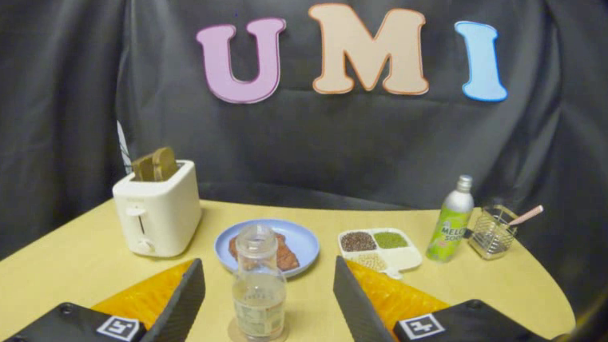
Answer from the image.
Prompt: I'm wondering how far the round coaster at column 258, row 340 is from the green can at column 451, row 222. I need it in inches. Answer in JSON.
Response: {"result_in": 15.0}

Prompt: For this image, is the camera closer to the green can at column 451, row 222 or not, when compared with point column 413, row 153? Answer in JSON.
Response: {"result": true}

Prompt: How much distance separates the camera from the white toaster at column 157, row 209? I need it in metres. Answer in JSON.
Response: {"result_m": 0.402}

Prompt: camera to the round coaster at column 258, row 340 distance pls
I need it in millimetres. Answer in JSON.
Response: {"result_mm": 271}

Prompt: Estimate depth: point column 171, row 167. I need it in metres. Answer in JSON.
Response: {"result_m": 0.485}

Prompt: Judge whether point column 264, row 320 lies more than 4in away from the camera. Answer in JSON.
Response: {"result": true}

